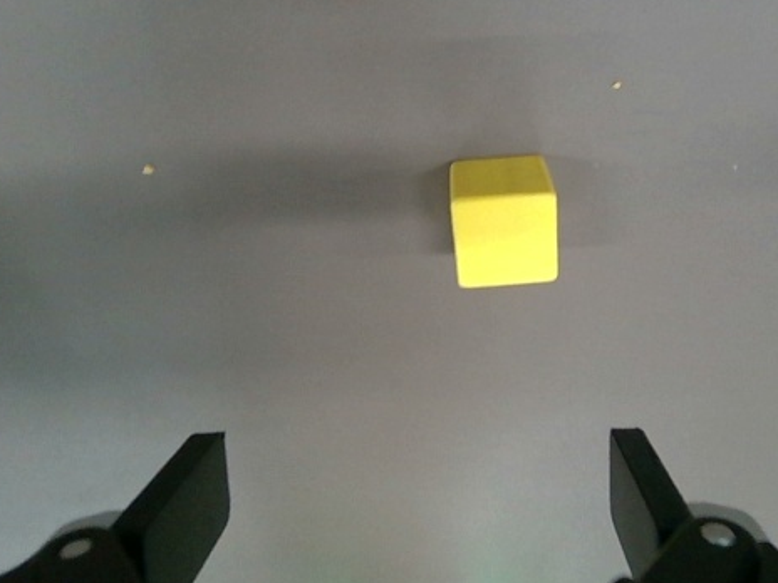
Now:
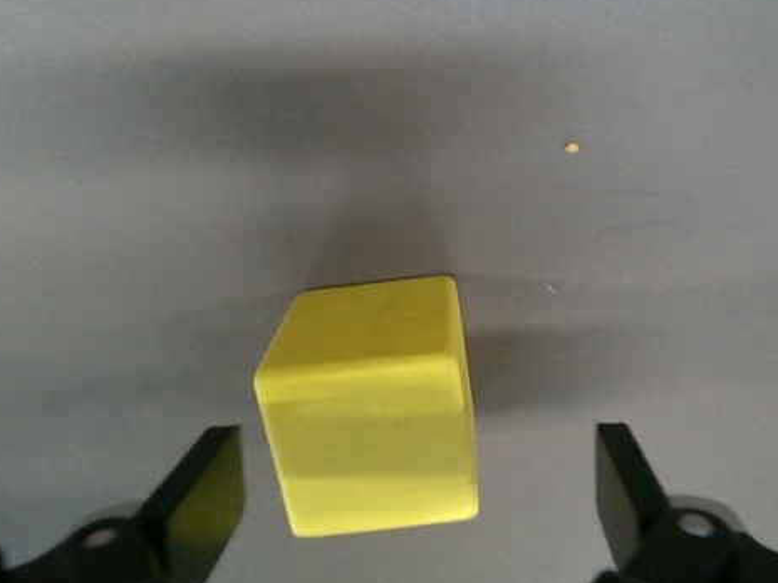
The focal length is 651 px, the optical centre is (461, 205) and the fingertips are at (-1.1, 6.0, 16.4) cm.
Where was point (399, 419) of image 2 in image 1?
[522, 225]
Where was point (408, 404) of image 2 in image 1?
[527, 218]
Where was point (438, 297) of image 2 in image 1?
[537, 165]
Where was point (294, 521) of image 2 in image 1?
[460, 278]
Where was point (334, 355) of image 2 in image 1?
[489, 192]
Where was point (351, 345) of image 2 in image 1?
[496, 188]
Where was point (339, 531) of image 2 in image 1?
[483, 284]
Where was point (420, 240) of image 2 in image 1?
[525, 134]
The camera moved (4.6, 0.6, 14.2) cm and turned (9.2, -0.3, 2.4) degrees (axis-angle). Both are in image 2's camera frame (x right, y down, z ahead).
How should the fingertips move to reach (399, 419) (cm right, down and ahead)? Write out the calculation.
Match in image 1: (522, 225)
Lens distortion: small
With the camera's turn undone = (522, 225) rotated by (-9.2, 0.3, -2.4) degrees = (530, 328)
Shift in x = 530 - 399 = 131 px
Pixels from centre = 530 - 461 = 69 px
Depth = (focal length × move right - pixels from centre × move ahead) / shift = (651 × 4.6 - 69 × 14.2) / 131 = (2994.6 - 979.8) / 131 = 2014.8 / 131 = 15.4 cm
Right of the camera = (x - centre x) × depth / focal length = (399 - 461) × 15.4 / 651 = -1.5 cm
Down from the camera = (y - centre y) × depth / focal length = (419 - 205) × 15.4 / 651 = 5.1 cm
From the fingertips = (right, down, depth) - fingertips = (-1.5, 5.1, 15.4) - (-1.1, 6.0, 16.4) = (-0.4, -0.9, -1.0) cm
Between the fingers? maybe
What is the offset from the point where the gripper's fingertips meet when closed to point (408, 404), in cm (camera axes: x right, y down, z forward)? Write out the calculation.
Match in image 1: (527, 218)
Lens distortion: small
With the camera's turn undone = (527, 218) rotated by (-9.2, 0.3, -2.4) degrees = (534, 321)
Shift in x = 534 - 408 = 126 px
Pixels from centre = 534 - 461 = 73 px
Depth = (focal length × move right - pixels from centre × move ahead) / shift = (651 × 4.6 - 73 × 14.2) / 126 = (2994.6 - 1036.6) / 126 = 1958 / 126 = 15.5 cm
Right of the camera = (x - centre x) × depth / focal length = (408 - 461) × 15.5 / 651 = -1.3 cm
Down from the camera = (y - centre y) × depth / focal length = (404 - 205) × 15.5 / 651 = 4.7 cm
From the fingertips = (right, down, depth) - fingertips = (-1.3, 4.7, 15.5) - (-1.1, 6.0, 16.4) = (-0.2, -1.3, -0.9) cm
Between the fingers? maybe
